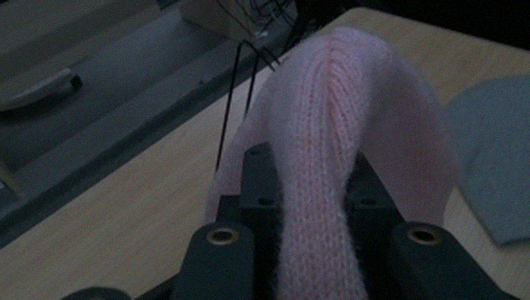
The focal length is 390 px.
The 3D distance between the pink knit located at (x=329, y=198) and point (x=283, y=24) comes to 191 cm.
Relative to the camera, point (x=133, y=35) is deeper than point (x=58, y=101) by 33 cm.
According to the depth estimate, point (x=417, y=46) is 61 cm from the camera.
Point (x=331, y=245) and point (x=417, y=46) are 61 cm apart.
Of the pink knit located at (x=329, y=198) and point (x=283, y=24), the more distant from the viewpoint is point (x=283, y=24).
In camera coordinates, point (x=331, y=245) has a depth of 8 cm.
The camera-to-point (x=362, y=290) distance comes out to 8 cm.
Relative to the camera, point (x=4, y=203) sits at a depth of 135 cm.
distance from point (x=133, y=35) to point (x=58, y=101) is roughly 57 cm
